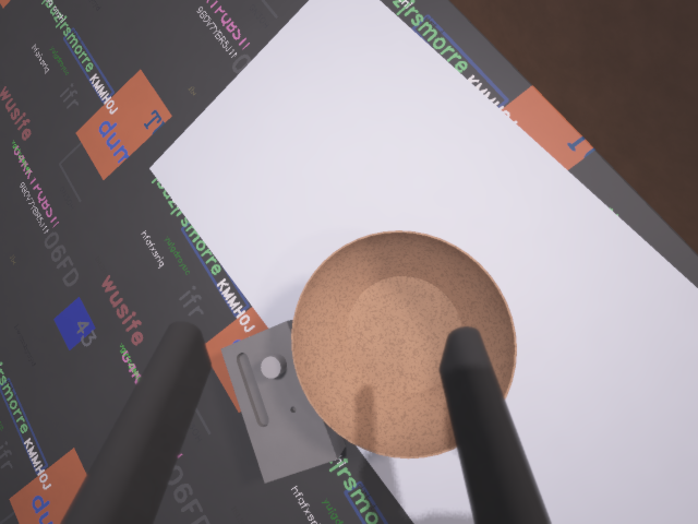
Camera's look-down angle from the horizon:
75°
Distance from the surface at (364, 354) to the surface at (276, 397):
0.08 m
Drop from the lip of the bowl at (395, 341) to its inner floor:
0.05 m
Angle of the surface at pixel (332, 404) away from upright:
28°
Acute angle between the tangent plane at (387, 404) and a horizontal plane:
51°
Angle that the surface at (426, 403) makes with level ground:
51°
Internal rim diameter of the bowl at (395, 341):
0.15 m
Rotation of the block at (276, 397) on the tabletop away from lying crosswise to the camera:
68°
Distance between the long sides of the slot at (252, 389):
0.01 m
